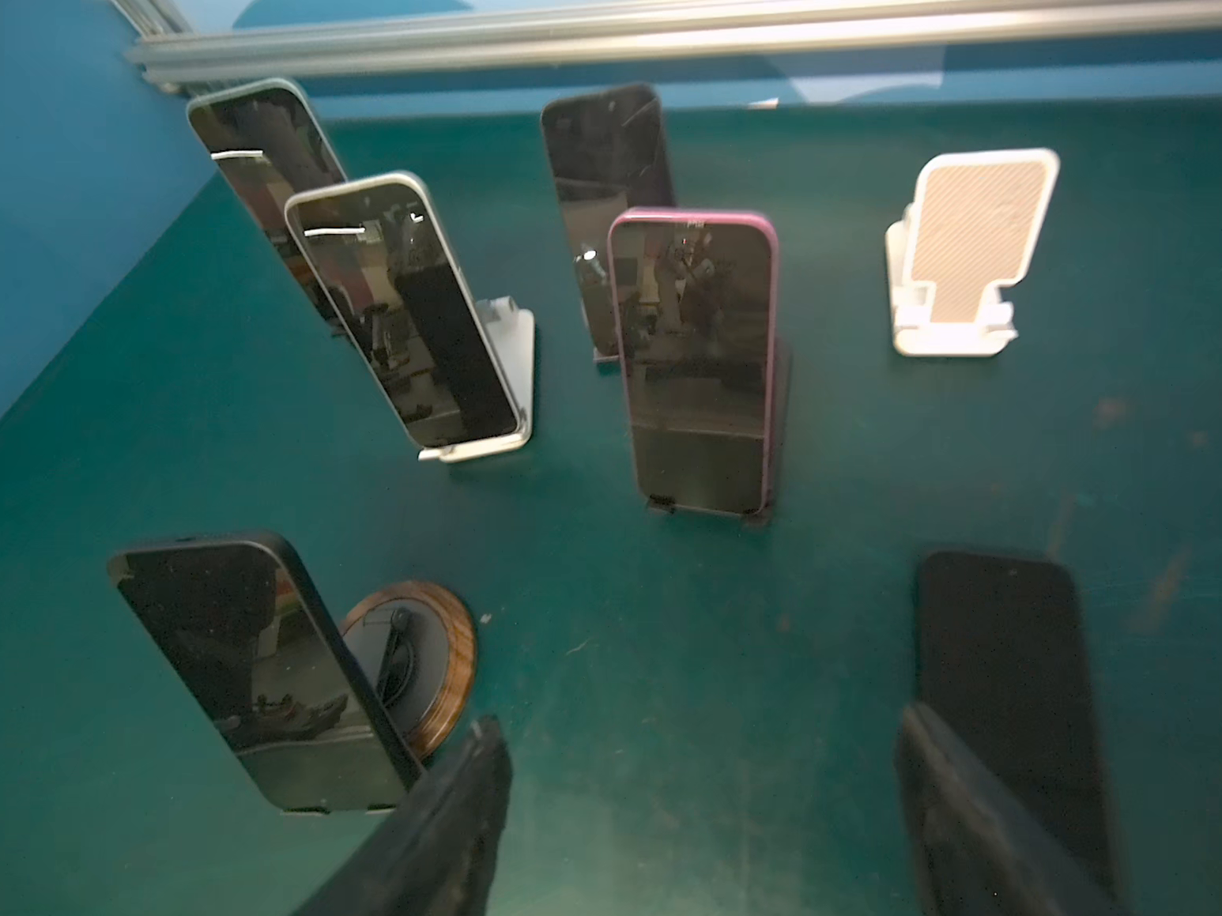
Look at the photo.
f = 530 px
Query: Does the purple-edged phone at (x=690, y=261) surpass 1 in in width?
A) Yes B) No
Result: A
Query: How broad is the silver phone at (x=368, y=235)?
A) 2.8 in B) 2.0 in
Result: A
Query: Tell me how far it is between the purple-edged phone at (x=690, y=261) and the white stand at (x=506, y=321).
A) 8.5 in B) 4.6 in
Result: A
